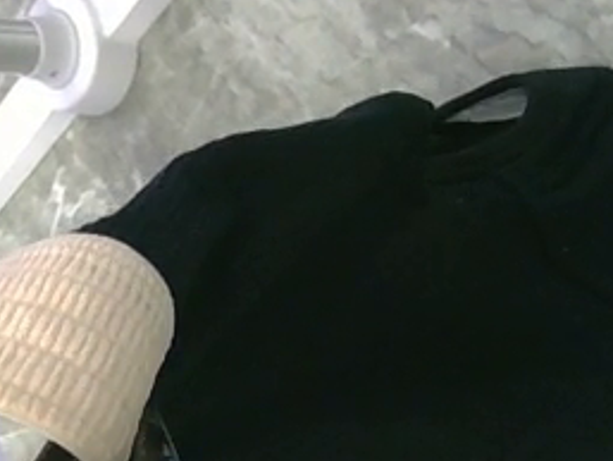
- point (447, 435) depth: 28.9 centimetres
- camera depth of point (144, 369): 12.5 centimetres
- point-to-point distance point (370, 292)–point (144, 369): 16.6 centimetres
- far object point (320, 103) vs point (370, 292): point (320, 103)
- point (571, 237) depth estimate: 28.7 centimetres
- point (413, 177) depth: 29.5 centimetres
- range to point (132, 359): 12.2 centimetres
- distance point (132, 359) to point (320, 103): 26.1 centimetres
